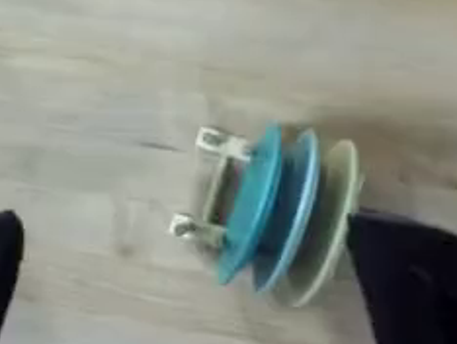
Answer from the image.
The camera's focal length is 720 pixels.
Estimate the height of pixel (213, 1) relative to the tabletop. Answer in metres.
around 0.000 m
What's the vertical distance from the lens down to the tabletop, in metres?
around 0.547 m
